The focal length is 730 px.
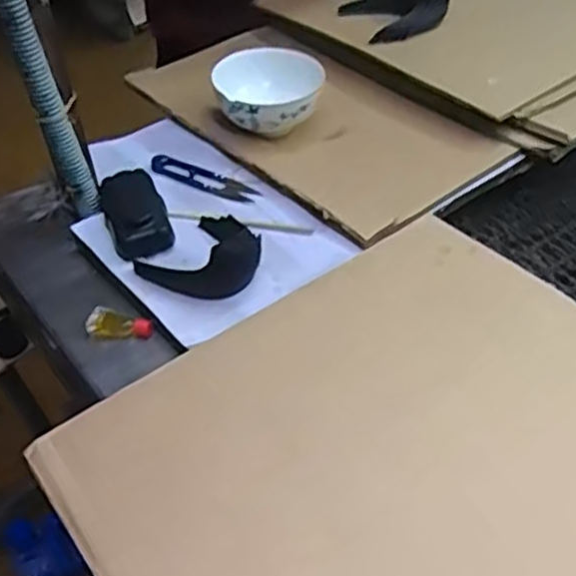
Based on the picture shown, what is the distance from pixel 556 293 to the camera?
54.8 centimetres

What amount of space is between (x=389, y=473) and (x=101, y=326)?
0.279 metres

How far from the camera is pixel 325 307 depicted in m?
0.535

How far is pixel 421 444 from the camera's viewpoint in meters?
0.463

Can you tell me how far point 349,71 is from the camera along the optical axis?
2.665 ft

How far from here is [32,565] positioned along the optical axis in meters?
1.042

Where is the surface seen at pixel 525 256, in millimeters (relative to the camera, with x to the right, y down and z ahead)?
(233, -31, 718)

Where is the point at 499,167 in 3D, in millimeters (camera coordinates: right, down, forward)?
(211, -121, 731)

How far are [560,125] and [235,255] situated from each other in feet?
1.236

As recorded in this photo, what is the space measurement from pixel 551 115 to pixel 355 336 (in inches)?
14.96

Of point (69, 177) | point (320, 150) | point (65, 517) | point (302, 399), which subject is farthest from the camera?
point (320, 150)

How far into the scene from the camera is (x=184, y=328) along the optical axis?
0.574 meters

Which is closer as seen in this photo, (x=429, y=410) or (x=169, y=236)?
(x=429, y=410)

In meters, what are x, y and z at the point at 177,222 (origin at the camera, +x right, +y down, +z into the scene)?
(-0.102, -0.061, 0.678)

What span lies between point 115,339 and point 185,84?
421 mm

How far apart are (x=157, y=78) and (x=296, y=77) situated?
0.691 ft

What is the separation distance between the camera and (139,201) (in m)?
0.663

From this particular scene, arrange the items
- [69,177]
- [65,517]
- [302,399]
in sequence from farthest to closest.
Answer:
[69,177]
[302,399]
[65,517]

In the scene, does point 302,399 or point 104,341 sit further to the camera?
point 104,341

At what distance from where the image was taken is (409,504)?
1.416 feet

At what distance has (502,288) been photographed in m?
0.554

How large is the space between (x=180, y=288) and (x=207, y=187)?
0.499 feet

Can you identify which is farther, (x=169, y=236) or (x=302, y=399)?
(x=169, y=236)
